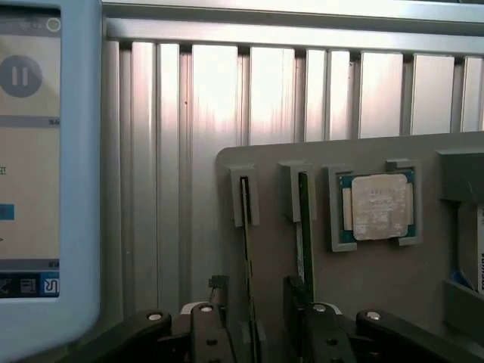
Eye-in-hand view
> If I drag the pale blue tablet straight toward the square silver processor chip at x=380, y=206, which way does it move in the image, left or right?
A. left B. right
B. right
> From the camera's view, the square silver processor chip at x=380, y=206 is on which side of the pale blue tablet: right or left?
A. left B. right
B. right
